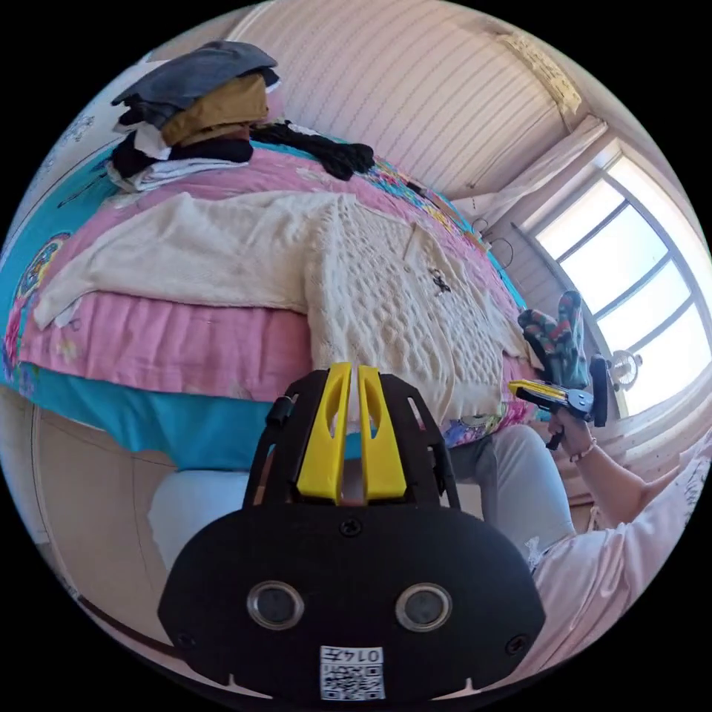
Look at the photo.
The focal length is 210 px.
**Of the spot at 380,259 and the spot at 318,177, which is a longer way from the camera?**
When the spot at 380,259 and the spot at 318,177 are compared by camera distance, the farther is the spot at 318,177.

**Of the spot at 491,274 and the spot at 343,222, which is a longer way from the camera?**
When the spot at 491,274 and the spot at 343,222 are compared by camera distance, the farther is the spot at 491,274.

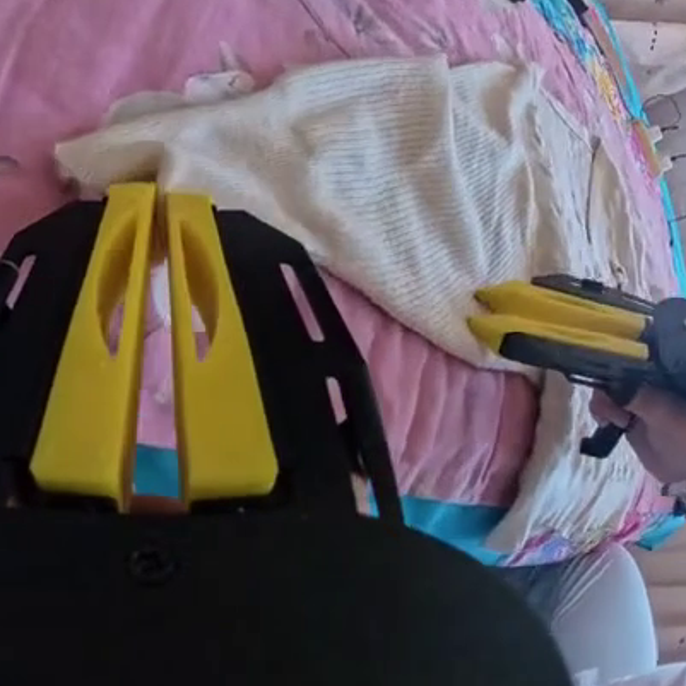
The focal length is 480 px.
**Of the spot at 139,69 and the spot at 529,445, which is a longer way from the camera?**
When the spot at 139,69 and the spot at 529,445 are compared by camera distance, the farther is the spot at 529,445.

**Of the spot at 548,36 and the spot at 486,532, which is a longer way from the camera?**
When the spot at 548,36 and the spot at 486,532 are compared by camera distance, the farther is the spot at 548,36.

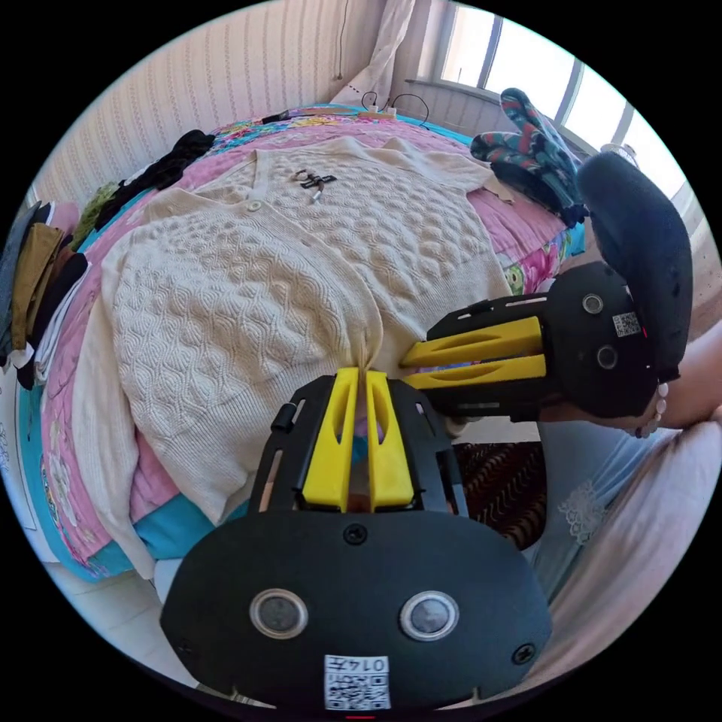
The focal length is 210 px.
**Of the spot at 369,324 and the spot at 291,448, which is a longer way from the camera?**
When the spot at 369,324 and the spot at 291,448 are compared by camera distance, the farther is the spot at 369,324.

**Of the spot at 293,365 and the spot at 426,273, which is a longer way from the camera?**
When the spot at 293,365 and the spot at 426,273 are compared by camera distance, the farther is the spot at 426,273.

